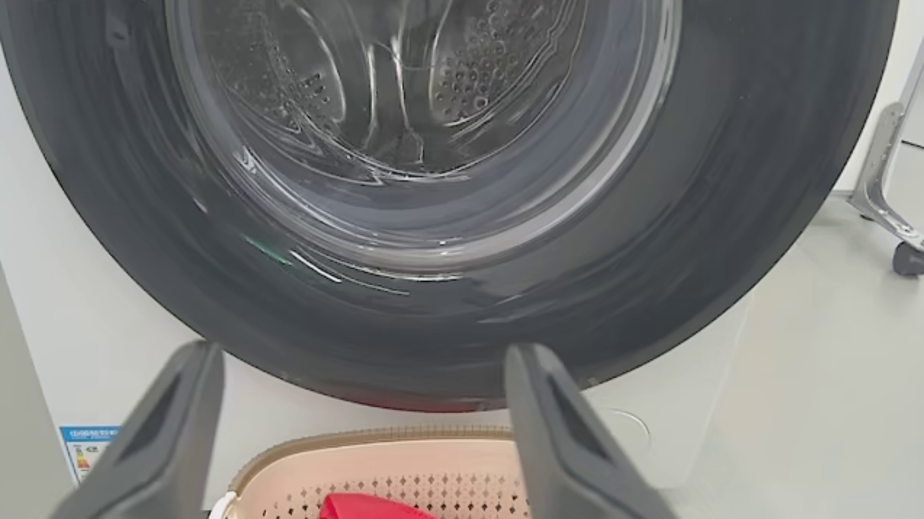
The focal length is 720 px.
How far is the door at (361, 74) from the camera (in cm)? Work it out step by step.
Actual size ≈ 44.9 cm
Opposite edges: (12, 74), (881, 74)
Apparent size = 881 - 12 = 869 px
Distance = focal length × actual size / apparent size = 720 × 44.9 / 869 = 37.2 cm
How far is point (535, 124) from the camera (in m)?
0.481
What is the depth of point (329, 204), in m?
0.504
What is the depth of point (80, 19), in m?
0.388
